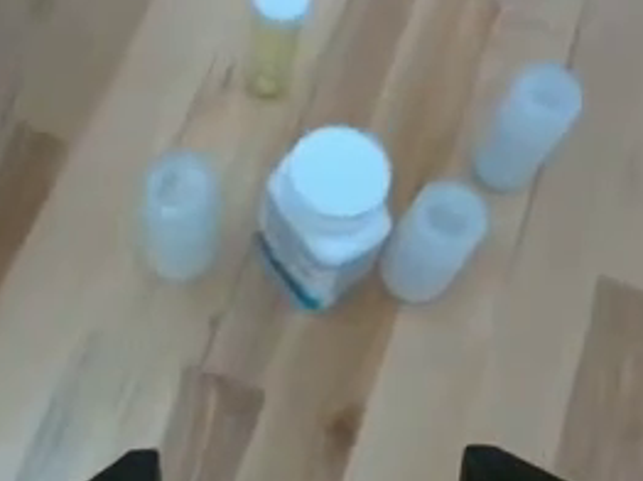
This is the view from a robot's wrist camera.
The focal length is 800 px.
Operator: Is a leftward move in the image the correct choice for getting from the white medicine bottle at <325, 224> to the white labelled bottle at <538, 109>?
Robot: no
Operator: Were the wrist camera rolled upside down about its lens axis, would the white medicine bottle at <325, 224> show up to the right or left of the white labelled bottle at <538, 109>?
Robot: right
